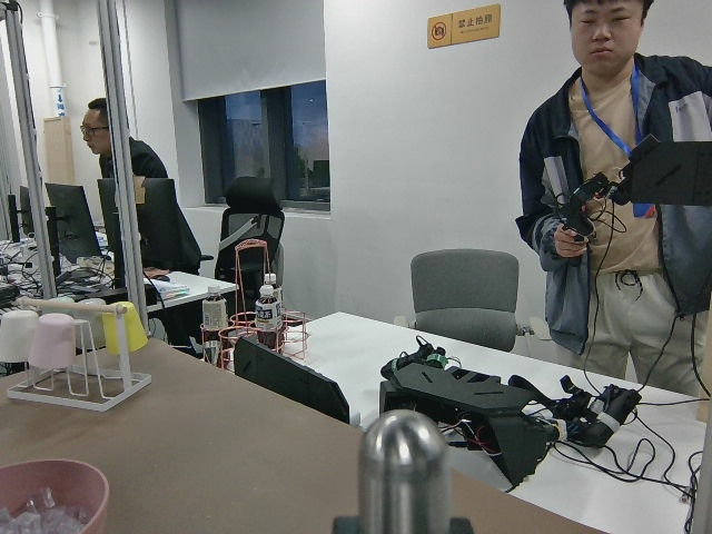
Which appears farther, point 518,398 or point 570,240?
point 570,240

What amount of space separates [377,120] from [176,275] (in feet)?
4.821

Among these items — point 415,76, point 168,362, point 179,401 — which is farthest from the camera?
point 415,76

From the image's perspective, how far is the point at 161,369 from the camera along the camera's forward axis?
108.6cm

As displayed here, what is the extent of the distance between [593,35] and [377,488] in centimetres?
135.3

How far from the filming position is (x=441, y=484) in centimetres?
12.5

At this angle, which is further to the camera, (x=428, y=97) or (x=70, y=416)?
(x=428, y=97)

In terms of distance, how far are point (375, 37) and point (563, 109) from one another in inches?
73.57

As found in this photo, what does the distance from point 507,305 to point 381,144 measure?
1.360m

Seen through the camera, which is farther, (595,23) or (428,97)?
(428,97)

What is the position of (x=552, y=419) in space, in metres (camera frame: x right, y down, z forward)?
(0.379, 0.301, 1.001)

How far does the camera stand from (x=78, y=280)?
206.0 cm

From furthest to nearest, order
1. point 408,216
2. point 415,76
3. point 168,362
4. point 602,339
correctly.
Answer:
point 408,216, point 415,76, point 602,339, point 168,362

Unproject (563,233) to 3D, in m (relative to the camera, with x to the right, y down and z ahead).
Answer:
(0.524, -0.082, 1.309)

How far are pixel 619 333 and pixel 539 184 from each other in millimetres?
464

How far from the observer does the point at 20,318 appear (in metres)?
0.929

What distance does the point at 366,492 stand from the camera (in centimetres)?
12.8

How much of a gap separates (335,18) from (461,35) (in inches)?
34.82

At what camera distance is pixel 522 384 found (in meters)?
1.059

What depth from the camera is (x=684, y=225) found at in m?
1.266

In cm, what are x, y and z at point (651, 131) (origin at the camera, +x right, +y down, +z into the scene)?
(71.7, -32.6, 125.2)

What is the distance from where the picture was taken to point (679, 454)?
0.916 meters

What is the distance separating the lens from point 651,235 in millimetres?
1324
